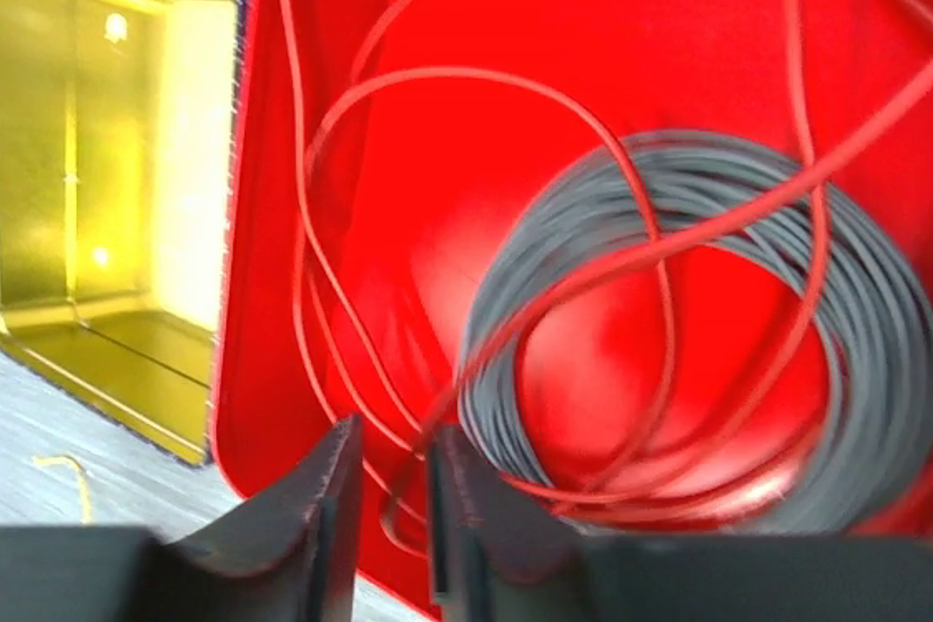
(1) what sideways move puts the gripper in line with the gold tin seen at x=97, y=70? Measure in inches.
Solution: Estimate: 5.4 in left.
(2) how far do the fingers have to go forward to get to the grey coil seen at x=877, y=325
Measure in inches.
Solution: Estimated 0.7 in.
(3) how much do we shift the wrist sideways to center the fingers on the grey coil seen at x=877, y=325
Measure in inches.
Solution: About 4.3 in right, I think.
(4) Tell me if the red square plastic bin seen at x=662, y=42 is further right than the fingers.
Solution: Yes
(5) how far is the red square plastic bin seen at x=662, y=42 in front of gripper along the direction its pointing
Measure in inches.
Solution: Still 3.4 in.
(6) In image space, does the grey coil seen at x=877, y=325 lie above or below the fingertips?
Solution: In the 2D image, the grey coil seen at x=877, y=325 is above the fingertips.
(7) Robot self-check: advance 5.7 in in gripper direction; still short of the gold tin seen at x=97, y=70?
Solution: Yes
